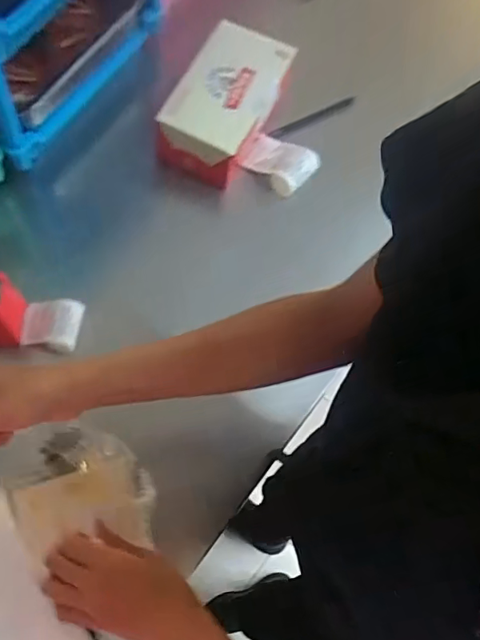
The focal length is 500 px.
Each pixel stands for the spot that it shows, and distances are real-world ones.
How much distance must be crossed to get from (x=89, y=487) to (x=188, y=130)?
1.569ft

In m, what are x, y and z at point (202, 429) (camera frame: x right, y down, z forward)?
(-0.053, 0.150, 0.644)

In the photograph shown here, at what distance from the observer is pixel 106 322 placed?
81.1 centimetres

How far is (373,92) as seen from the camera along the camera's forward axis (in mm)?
1153

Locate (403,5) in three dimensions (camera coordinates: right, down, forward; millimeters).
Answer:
(248, -480, 1066)

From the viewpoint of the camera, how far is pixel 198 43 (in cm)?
89.3

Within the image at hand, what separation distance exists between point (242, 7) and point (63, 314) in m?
0.598

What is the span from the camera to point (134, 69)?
77.7cm

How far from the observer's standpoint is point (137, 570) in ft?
1.066

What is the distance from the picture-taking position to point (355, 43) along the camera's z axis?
1.039 meters

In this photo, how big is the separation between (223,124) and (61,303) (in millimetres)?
305

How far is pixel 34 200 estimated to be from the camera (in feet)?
2.371

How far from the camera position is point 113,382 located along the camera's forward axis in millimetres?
376

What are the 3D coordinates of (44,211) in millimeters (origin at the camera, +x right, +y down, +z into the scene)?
(-279, -137, 728)

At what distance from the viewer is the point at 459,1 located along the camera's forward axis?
1172mm
